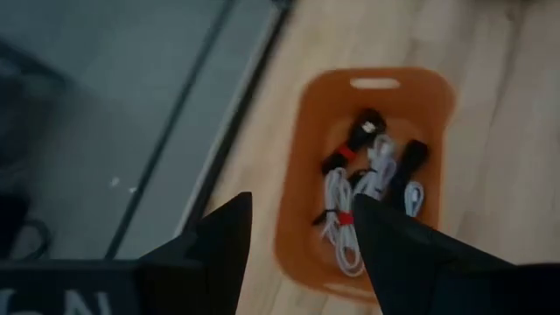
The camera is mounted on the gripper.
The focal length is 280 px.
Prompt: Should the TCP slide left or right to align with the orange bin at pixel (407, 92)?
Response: Right

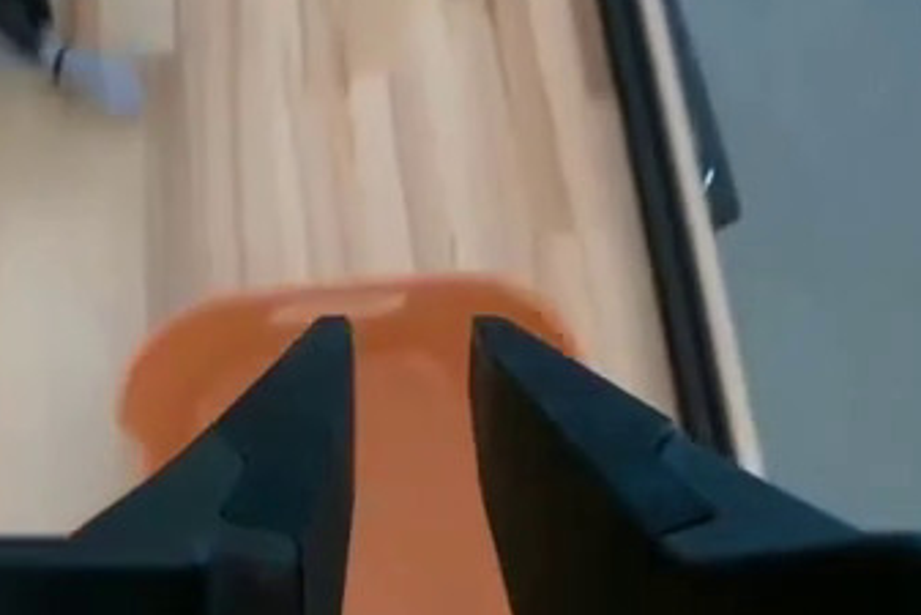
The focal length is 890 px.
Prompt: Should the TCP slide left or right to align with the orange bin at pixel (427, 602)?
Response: Right

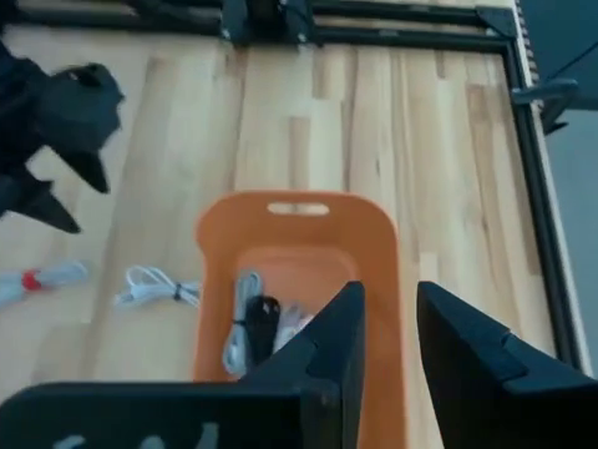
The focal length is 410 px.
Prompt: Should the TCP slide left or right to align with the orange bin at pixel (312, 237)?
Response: Left

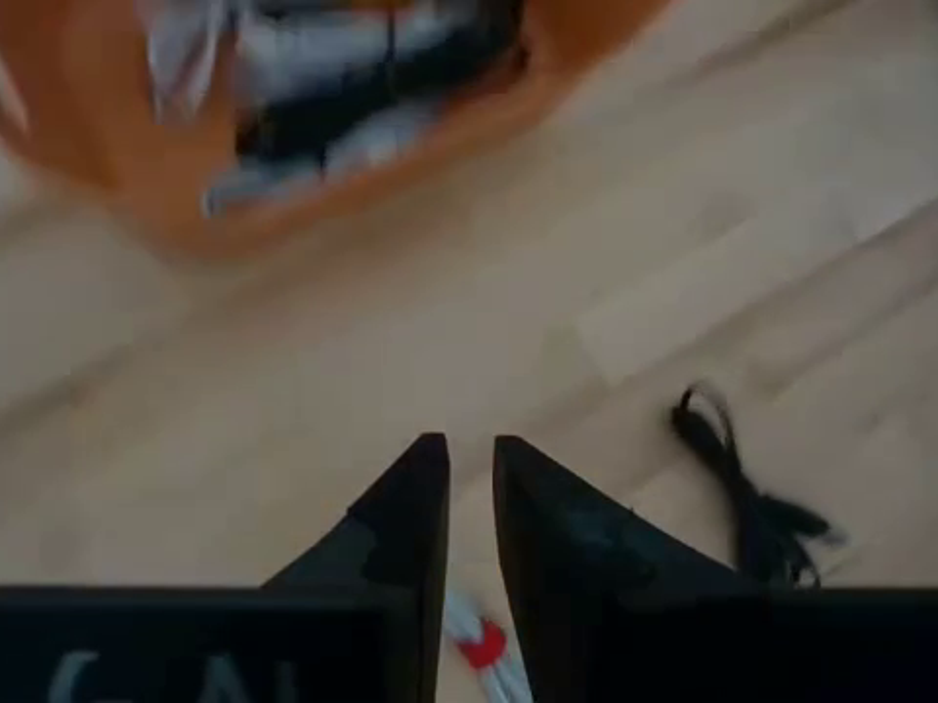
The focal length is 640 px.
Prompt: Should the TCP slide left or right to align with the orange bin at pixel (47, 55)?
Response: Left

